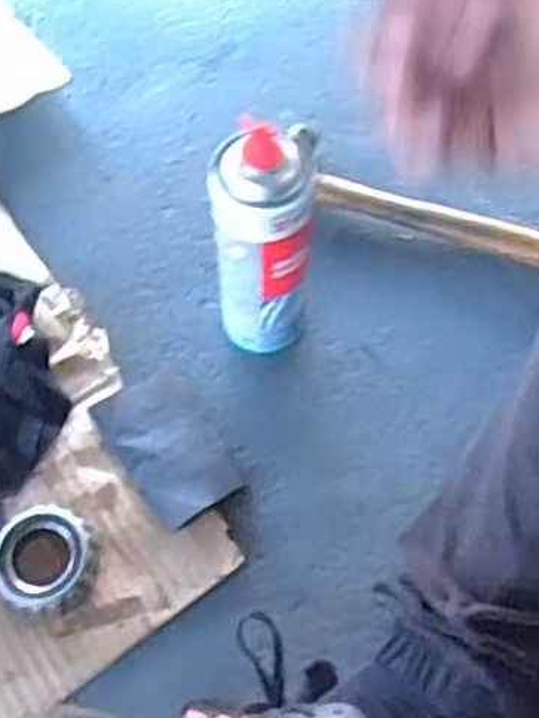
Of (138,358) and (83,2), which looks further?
(83,2)

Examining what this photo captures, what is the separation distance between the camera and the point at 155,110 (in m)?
0.82

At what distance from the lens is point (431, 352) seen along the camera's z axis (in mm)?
700

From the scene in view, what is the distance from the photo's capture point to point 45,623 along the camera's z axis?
23.71 inches

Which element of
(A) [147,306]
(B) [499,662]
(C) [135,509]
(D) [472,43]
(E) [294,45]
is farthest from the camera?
(E) [294,45]

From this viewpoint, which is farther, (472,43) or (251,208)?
(251,208)

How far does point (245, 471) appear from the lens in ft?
2.14

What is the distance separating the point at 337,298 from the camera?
717 millimetres

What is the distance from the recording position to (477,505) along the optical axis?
0.53 meters

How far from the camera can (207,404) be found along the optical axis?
0.68 metres

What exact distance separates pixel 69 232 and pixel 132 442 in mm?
204

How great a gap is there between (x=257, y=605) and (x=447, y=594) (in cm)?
15.1

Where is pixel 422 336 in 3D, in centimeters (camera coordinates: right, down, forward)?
(12.0, -1.9, 70.6)

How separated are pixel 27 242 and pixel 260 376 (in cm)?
22.8

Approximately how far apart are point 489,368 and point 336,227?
167 millimetres

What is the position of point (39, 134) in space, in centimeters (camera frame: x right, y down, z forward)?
(-20.8, -20.2, 78.1)

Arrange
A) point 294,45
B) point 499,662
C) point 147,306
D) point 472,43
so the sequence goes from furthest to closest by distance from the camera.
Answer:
point 294,45, point 147,306, point 499,662, point 472,43

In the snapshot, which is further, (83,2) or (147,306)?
(83,2)

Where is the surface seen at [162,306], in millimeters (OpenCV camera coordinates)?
(-87, -43, 723)

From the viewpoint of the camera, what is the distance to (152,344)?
70.4cm

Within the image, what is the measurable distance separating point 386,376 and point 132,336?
0.20 metres

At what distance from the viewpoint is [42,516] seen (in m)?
0.61

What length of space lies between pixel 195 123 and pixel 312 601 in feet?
1.41
